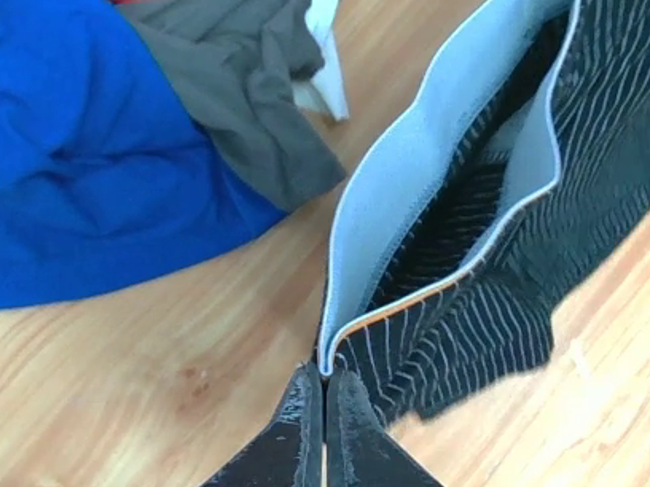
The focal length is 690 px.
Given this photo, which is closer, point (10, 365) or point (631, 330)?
point (10, 365)

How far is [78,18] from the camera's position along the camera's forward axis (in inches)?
12.58

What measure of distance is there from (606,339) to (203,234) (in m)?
0.24

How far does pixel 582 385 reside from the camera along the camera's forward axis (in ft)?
1.26

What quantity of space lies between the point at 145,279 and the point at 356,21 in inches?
7.57

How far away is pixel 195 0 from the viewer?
34.7 cm

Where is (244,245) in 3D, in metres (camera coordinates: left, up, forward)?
(0.044, -0.002, 0.378)

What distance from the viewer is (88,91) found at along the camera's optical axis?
321 millimetres

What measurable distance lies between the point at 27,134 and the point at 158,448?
0.17 metres

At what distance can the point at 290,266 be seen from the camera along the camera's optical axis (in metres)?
0.38

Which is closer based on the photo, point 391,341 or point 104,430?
point 391,341

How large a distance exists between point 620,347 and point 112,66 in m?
0.31

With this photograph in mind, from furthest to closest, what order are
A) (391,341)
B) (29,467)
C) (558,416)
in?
1. (558,416)
2. (29,467)
3. (391,341)

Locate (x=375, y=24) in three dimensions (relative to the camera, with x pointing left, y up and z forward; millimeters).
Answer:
(-30, 127, 414)

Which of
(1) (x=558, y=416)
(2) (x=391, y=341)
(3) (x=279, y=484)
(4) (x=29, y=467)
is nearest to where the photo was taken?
(3) (x=279, y=484)

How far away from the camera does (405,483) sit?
3.32 inches

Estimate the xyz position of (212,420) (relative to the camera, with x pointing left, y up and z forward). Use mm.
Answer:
(59, -94, 357)

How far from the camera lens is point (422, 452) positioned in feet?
1.20

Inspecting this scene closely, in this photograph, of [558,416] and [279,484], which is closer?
[279,484]

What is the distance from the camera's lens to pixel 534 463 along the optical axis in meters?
0.37

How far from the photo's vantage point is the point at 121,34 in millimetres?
323

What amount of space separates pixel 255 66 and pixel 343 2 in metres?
0.10
